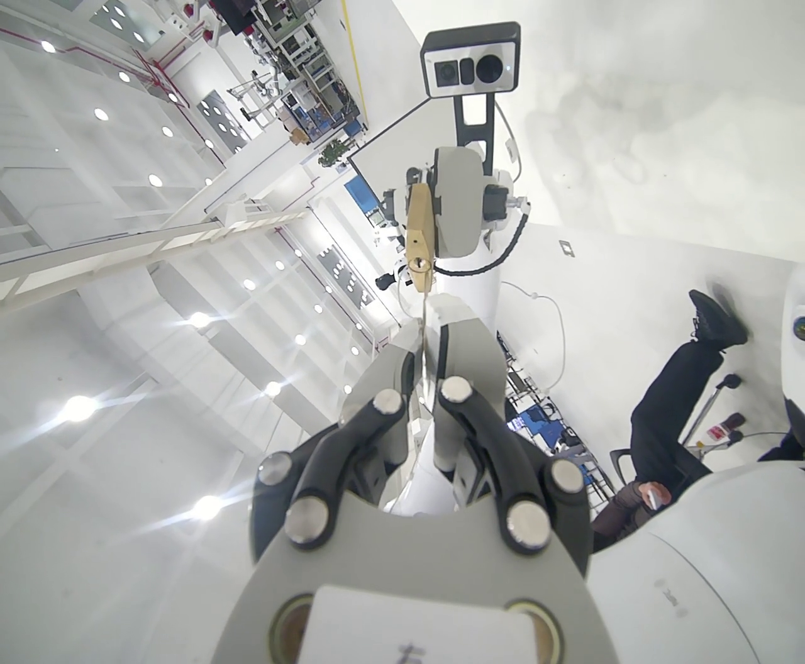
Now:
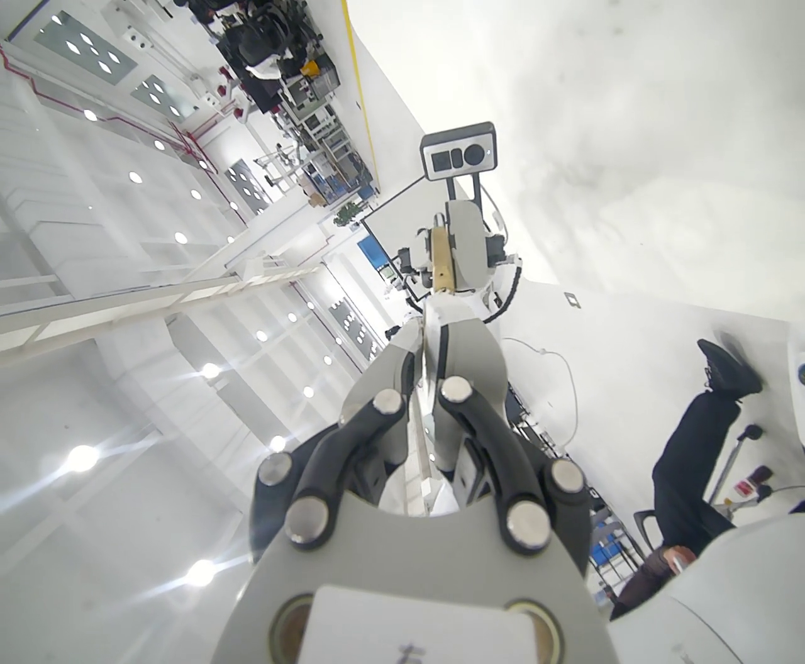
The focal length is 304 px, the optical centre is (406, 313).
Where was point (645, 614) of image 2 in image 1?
[627, 549]
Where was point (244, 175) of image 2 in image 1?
[218, 109]
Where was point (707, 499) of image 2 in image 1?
[681, 441]
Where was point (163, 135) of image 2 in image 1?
[128, 65]
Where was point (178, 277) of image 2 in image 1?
[157, 223]
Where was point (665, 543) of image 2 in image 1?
[637, 478]
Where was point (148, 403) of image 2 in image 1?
[140, 354]
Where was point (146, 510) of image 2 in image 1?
[148, 455]
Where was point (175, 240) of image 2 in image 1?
[150, 183]
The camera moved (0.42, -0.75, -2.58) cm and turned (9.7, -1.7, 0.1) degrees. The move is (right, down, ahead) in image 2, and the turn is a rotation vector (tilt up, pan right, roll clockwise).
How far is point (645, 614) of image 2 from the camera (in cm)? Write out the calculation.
In image 1: (627, 549)
Lens distortion: too large to triangulate
Depth by eye ≈ 30.2 cm
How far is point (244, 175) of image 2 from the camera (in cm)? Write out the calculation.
In image 1: (218, 109)
Lens distortion: too large to triangulate
Depth by eye ≈ 589.4 cm
